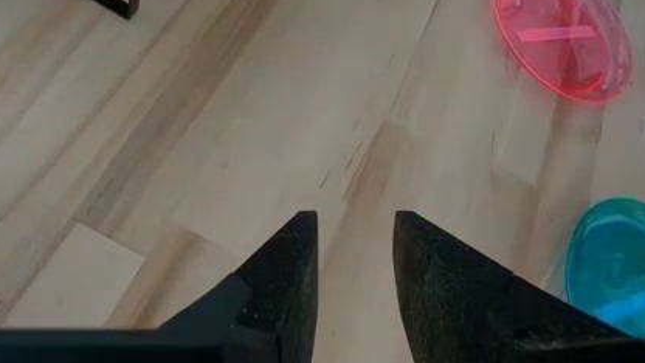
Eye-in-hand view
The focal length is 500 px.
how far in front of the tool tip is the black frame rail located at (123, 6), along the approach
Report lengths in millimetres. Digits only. 245
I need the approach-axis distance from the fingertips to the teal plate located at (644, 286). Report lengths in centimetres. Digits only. 24.0
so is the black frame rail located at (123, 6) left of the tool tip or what Yes
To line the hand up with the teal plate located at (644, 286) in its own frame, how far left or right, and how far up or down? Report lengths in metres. right by 0.248, then down by 0.179
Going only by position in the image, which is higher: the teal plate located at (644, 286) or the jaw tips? The jaw tips
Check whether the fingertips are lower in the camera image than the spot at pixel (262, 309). No
